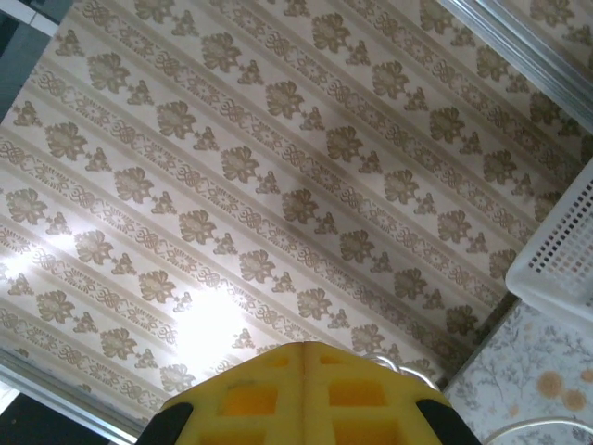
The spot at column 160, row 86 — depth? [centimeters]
About 63 cm from the camera.
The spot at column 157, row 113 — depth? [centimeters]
About 64 cm from the camera.
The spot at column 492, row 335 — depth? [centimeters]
About 68 cm from the camera.
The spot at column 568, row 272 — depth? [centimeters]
About 56 cm from the camera.
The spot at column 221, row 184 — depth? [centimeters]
About 66 cm from the camera.
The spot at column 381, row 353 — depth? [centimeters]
About 74 cm from the camera.
